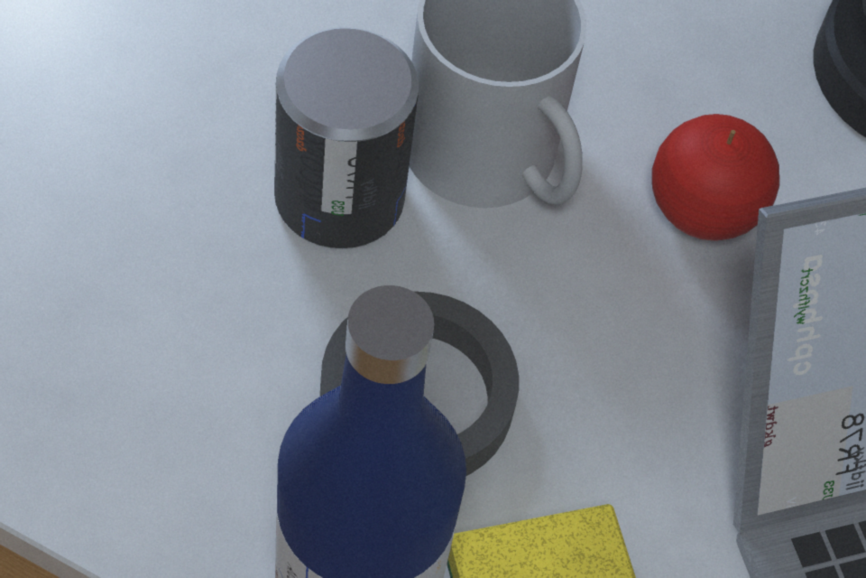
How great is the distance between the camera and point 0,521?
2.842ft

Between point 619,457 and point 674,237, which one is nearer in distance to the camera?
point 619,457

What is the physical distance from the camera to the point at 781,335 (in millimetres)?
818

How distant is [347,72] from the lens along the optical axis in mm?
894

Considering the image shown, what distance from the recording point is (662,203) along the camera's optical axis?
0.97m

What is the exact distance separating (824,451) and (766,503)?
0.04 metres

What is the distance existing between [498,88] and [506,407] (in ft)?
0.54

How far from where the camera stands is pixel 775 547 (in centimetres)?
88.2

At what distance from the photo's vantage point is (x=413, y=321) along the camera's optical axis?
1.961ft

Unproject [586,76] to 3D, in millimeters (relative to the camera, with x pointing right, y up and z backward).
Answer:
(93, 129, -1048)

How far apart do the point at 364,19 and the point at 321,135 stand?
200mm

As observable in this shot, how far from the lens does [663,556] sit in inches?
34.94

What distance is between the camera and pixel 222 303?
94.3 cm

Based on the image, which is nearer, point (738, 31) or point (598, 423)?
point (598, 423)

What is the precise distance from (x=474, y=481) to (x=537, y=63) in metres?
0.25

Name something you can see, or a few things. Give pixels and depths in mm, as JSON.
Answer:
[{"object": "mug", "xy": [492, 120], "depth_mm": 921}]

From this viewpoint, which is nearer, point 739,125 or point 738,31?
point 739,125

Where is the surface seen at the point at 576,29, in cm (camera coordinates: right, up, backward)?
(7.8, 14.0, -93.4)
